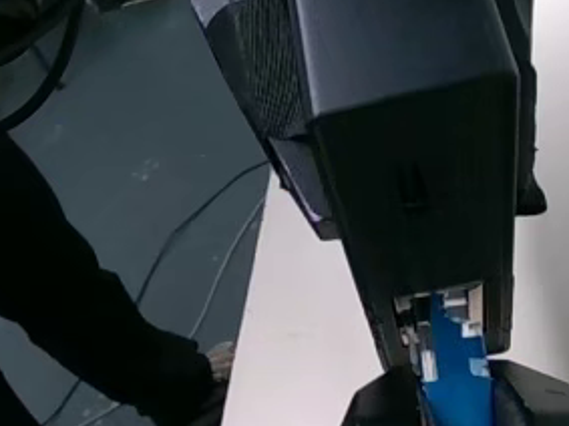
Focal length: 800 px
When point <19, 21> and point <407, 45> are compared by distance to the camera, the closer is point <407, 45>.
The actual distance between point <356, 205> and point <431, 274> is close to 14 millimetres.
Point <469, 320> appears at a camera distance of 93 millimetres.
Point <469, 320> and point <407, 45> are 36 millimetres apart.
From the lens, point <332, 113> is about 72 millimetres away.
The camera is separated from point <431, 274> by 89 millimetres.
